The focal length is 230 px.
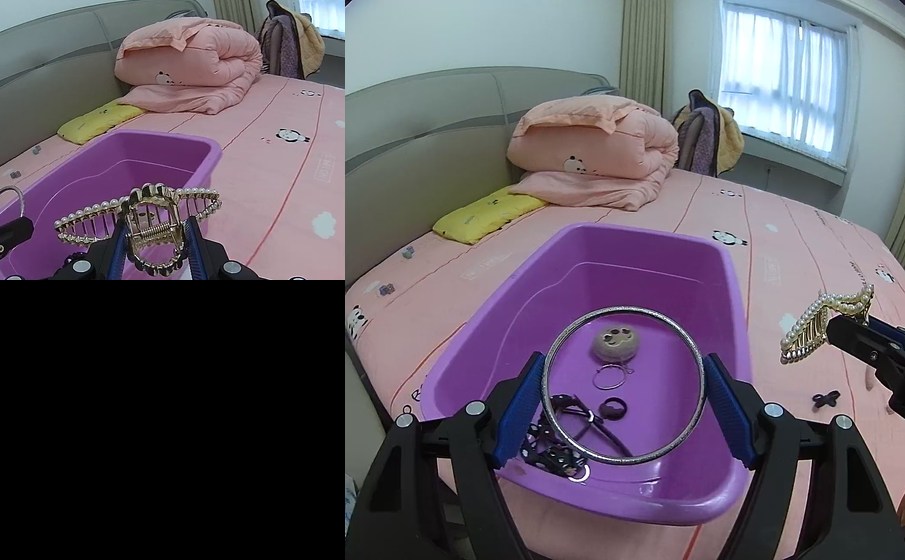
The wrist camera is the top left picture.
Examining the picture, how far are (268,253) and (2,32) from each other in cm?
142.4

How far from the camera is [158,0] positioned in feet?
4.992

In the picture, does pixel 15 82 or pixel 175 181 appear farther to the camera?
pixel 15 82

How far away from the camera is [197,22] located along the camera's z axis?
3.081ft

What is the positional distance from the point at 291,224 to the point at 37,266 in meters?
0.508

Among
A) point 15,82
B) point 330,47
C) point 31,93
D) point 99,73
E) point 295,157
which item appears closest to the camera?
point 295,157

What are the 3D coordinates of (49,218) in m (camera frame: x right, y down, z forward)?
(-0.222, 0.137, 0.348)

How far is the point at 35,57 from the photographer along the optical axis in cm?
93.3

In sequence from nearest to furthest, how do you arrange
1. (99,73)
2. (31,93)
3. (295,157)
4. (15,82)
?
(295,157)
(15,82)
(31,93)
(99,73)

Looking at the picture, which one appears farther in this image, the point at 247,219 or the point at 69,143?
the point at 69,143

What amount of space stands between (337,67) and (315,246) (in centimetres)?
267.1

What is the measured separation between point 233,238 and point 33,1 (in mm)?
1538

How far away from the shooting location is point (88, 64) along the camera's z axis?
1119 mm

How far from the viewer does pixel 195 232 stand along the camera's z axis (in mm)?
98

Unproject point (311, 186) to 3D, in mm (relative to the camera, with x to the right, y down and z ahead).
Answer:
(353, 104, 486)

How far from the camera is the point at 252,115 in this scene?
3.023 feet

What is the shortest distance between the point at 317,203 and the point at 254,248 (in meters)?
0.207

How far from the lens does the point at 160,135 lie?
42.6cm

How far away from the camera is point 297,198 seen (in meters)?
0.461

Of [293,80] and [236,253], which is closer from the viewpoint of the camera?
[236,253]

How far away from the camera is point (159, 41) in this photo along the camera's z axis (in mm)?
921

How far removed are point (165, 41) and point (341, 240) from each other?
91.3cm

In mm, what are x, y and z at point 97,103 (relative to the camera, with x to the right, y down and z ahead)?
(-407, -209, 1199)
